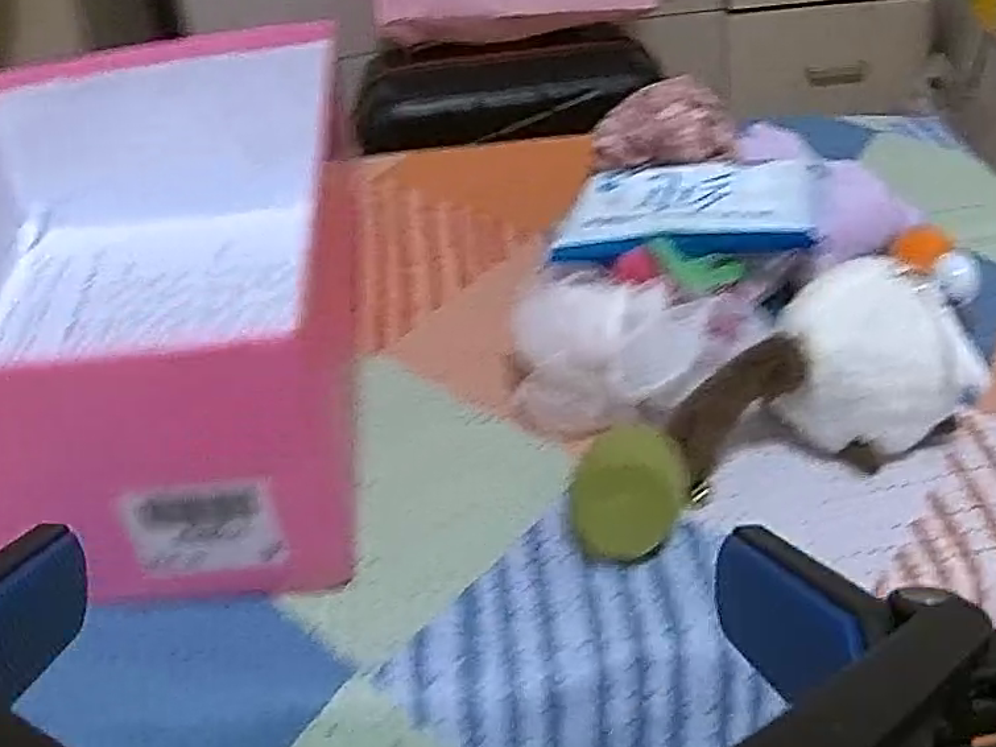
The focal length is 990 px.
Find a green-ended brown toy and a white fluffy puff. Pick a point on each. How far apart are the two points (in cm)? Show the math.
Green-ended brown toy: at (625, 500), depth ~ 31.5 cm
White fluffy puff: at (579, 335), depth ~ 36.1 cm
Gap across the image ~ 5.4 cm
Depth gap = 36.1 - 31.5 = 4.6 cm
Total distance = sqrt(gap across the image**2 + depth gap**2) = sqrt(5.4**2 + 4.6**2) = 7.1 cm
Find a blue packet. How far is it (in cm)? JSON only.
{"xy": [691, 203], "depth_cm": 42.4}
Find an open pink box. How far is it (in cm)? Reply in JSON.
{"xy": [65, 401], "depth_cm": 27.8}
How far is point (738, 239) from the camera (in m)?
0.399
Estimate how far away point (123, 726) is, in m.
0.293
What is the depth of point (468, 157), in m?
0.602
